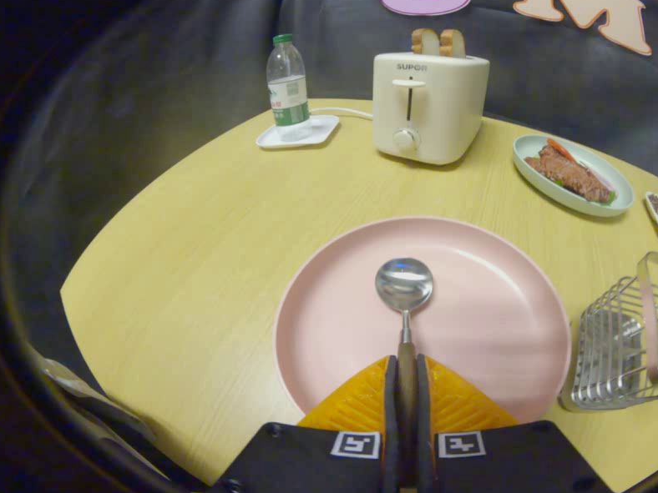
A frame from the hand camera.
From where the picture was taken, the spot at <474, 193> is about 28.7 centimeters away.
The spot at <415, 261> is at a depth of 21.2 centimeters.
Of the spot at <279, 392> and the spot at <236, 295>, the camera is closer to the spot at <279, 392>.
The spot at <229, 186> is at a depth of 39.6 centimeters.
Along the camera's viewing axis, the spot at <339, 433> is 6.6 centimeters out.
